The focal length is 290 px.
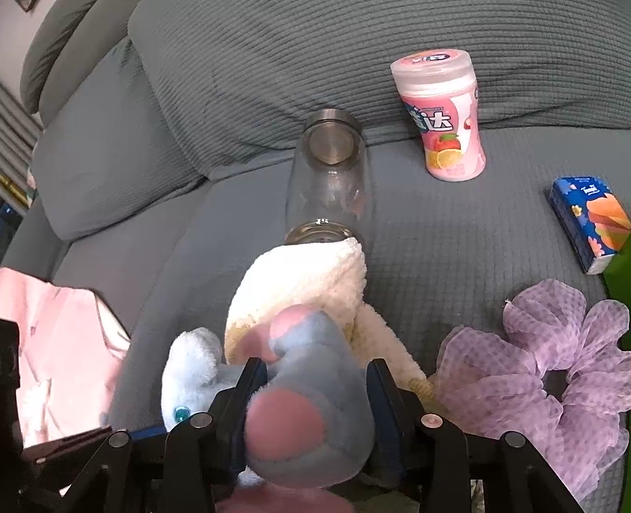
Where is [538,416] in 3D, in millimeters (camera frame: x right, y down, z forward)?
(93, 63, 79)

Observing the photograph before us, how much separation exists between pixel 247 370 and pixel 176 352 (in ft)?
0.106

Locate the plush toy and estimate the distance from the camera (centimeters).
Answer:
(307, 412), 8.4 centimeters

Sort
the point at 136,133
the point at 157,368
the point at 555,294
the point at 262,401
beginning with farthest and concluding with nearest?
the point at 136,133, the point at 157,368, the point at 555,294, the point at 262,401

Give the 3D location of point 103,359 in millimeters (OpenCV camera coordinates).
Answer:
(-291, 130, 299)

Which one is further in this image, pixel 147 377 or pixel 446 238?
pixel 147 377

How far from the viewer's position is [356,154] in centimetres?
23.6

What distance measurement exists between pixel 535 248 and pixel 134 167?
1.797 ft

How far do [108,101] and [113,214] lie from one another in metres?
0.235

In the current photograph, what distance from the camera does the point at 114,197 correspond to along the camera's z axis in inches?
17.92

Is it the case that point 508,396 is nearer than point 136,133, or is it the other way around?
point 508,396

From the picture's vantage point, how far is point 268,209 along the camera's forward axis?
318 millimetres

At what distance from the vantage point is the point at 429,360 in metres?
0.154

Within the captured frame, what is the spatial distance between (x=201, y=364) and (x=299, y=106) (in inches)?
11.27

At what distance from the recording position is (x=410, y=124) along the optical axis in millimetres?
278

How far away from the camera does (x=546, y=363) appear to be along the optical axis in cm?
9.3

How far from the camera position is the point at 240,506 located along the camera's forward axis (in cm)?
7.4

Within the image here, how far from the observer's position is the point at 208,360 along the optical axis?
4.08 inches
